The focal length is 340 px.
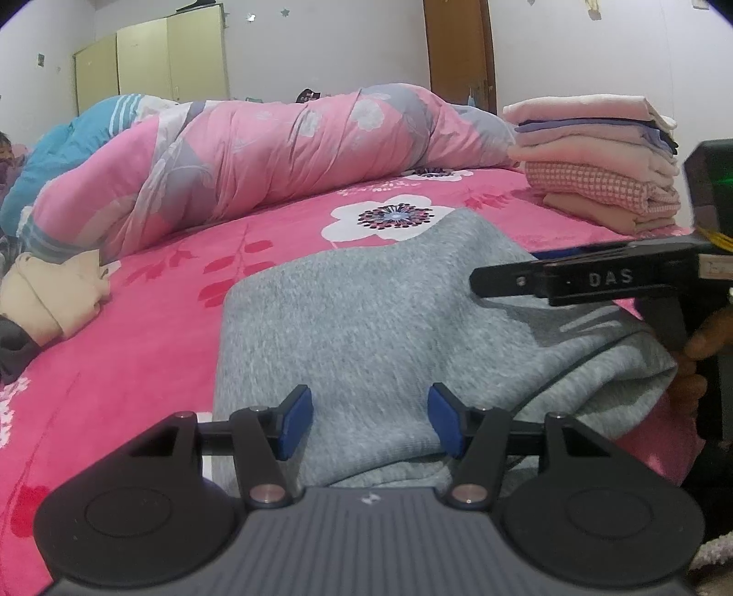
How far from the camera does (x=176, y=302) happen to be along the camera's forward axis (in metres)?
0.359

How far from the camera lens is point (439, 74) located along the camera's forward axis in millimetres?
2110

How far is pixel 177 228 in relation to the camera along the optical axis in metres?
0.589

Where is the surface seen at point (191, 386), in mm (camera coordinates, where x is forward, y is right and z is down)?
(225, -131, 51)

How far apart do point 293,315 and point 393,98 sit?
79.6 centimetres

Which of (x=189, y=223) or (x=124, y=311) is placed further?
(x=189, y=223)

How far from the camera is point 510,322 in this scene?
0.585 ft

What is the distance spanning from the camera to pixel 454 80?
1.978 meters

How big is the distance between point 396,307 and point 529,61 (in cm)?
201.5

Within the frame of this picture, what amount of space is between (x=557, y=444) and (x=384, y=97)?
2.974 ft

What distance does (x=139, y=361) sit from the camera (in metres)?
0.256

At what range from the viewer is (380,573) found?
40mm

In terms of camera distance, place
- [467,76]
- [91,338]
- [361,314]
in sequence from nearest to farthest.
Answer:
[361,314]
[91,338]
[467,76]

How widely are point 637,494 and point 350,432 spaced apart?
111 millimetres

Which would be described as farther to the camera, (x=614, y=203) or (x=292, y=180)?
(x=292, y=180)

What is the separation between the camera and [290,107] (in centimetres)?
66.7

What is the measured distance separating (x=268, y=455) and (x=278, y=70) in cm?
271.1

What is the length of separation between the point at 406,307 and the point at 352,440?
0.086m

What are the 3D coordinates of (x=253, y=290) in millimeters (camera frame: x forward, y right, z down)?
(238, -84, -19)

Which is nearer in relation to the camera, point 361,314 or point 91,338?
point 361,314

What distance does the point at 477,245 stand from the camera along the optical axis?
0.239m

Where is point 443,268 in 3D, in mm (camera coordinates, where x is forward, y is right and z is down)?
(218, 48, -32)

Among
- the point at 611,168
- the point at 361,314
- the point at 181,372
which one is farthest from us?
the point at 611,168
